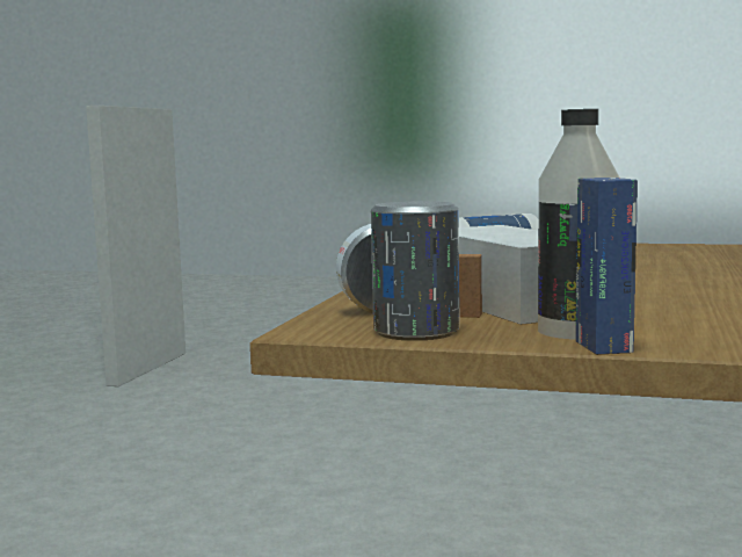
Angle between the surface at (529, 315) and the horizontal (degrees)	90 deg
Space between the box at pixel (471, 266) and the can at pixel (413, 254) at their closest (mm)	34 millimetres
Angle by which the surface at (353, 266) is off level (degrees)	89 deg
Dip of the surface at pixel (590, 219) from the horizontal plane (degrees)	90 deg
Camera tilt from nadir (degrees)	81 deg
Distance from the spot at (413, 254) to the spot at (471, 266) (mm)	112 millimetres
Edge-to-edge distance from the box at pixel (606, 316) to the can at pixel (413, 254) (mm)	98 millimetres
